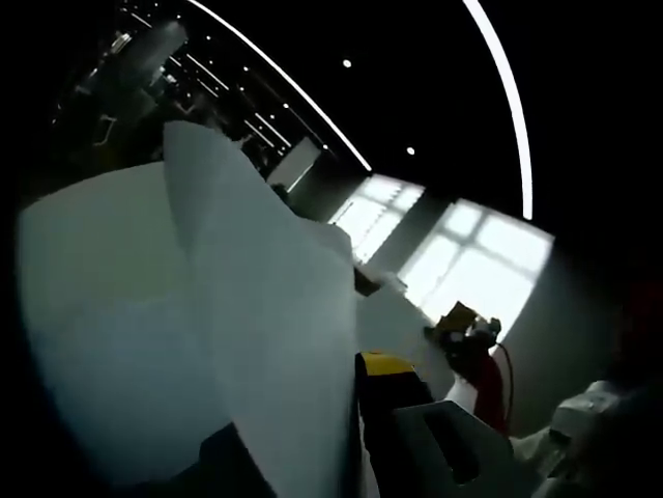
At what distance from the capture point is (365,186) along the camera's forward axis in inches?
191.33

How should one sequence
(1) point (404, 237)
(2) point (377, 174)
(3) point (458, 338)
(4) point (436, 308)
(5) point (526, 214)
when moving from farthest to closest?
(2) point (377, 174) > (1) point (404, 237) > (4) point (436, 308) > (5) point (526, 214) > (3) point (458, 338)

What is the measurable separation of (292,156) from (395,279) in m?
4.443

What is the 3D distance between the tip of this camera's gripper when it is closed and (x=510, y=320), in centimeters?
253.9

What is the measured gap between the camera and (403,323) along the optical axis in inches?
19.36

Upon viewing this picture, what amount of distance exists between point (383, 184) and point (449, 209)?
5.723ft

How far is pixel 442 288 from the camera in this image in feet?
8.454

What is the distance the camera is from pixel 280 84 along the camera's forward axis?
373.2 cm

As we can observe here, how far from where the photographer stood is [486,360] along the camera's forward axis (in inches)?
14.88

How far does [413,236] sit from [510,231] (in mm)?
1487

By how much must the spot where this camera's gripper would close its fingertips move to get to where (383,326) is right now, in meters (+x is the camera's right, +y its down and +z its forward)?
(0.080, 0.130, 0.369)

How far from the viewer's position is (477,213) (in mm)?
2804

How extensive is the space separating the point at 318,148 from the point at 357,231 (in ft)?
10.105

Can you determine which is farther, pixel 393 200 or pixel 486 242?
pixel 393 200

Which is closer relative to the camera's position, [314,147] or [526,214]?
[526,214]

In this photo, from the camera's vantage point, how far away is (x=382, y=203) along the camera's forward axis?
4.144 metres

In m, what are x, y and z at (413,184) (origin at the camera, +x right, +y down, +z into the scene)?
(1.197, -1.259, 3.934)

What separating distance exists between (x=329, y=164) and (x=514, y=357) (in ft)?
20.126

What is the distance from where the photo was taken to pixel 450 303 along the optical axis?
95.09 inches

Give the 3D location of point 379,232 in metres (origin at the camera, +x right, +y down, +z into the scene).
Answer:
(0.494, -0.298, 3.772)

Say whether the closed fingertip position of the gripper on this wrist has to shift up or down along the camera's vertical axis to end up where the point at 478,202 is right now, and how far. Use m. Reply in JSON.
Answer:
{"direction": "up", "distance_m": 0.768}

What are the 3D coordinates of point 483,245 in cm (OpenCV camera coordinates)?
(174.0, -6.3, 251.0)

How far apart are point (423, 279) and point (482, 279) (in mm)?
809

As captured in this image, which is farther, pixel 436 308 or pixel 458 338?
pixel 436 308

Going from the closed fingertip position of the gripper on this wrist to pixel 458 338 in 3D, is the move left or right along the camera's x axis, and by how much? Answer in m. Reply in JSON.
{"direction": "right", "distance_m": 0.242}

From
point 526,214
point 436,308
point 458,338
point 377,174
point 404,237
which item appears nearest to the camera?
point 458,338

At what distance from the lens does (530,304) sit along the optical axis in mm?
1746
